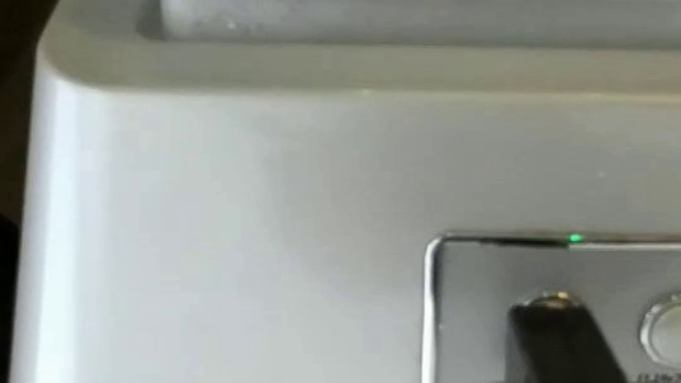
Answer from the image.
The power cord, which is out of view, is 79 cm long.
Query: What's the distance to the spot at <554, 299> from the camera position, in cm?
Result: The depth at the spot at <554, 299> is 17.5 cm.
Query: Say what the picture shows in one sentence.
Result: The picture shows a close-up of a white or light grey appliance with a chrome-edged button panel and a dark finger-like piece over one of its buttons.
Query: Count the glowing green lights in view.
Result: One green light.
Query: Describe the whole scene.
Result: A pale, glossy appliance with a rounded corner fills most of the view. At the lower right is a grey panel with a shiny chrome border, a small green light and round buttons, with a dark finger-like piece reaching over one of them. A greyish recessed area runs along the top, and the background at the left edge is dark.
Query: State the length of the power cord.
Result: The power cord is 79 cm long.
